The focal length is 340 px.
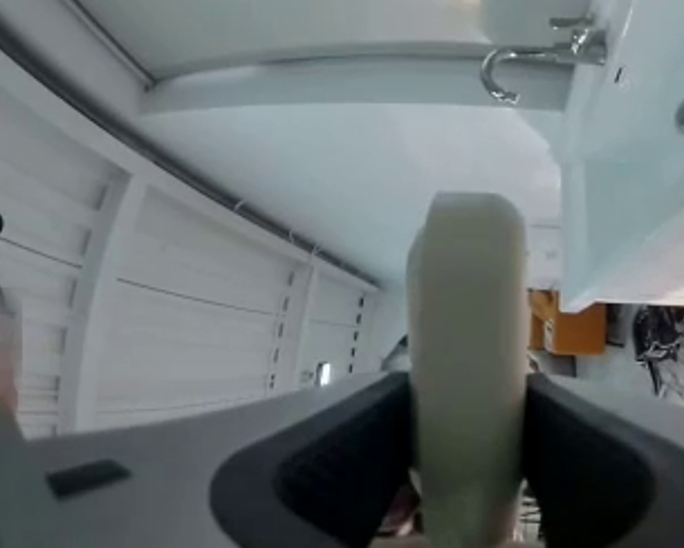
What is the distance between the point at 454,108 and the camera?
0.848m

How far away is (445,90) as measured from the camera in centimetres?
84.1

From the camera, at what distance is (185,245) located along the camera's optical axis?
2.248 metres

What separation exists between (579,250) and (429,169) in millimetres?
722

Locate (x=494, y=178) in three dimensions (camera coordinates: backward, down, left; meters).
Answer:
(-1.193, -0.368, -0.585)

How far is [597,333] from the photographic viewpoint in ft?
6.478

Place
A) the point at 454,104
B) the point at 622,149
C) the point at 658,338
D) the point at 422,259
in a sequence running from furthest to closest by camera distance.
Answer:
the point at 658,338 > the point at 454,104 > the point at 622,149 > the point at 422,259

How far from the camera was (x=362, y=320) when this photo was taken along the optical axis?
16.297ft

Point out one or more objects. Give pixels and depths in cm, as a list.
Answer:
- soap dish (469, 313): 9.2 cm

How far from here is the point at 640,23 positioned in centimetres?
30.3

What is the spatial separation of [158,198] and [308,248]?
4.996ft

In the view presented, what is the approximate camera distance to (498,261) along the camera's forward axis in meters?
0.088

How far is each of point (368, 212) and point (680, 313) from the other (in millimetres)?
1704

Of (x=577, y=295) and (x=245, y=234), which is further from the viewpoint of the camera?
(x=245, y=234)

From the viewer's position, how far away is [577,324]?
2.025 m

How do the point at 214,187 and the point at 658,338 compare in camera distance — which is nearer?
the point at 658,338

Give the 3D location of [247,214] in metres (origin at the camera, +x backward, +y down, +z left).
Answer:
(-2.547, -0.415, 0.696)

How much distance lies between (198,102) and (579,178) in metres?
1.394
